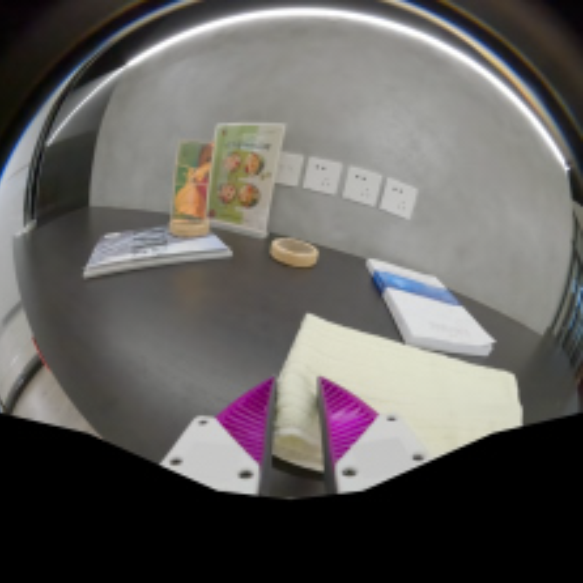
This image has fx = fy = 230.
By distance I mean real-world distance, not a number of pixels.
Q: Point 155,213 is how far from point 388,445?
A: My estimate is 34.1 inches.
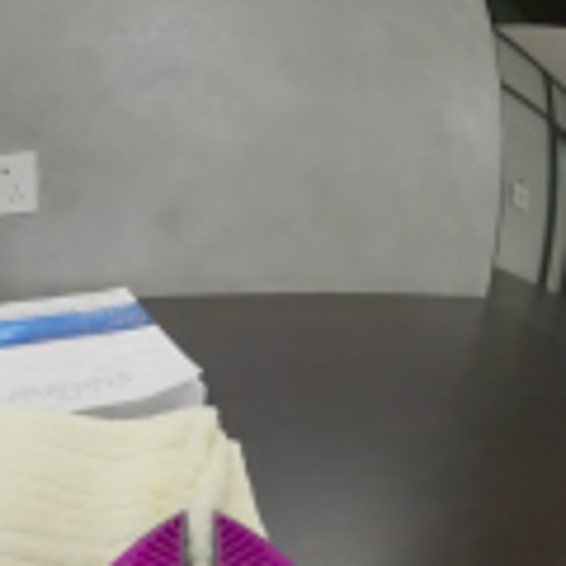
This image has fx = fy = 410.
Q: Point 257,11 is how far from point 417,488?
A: My estimate is 26.3 inches.
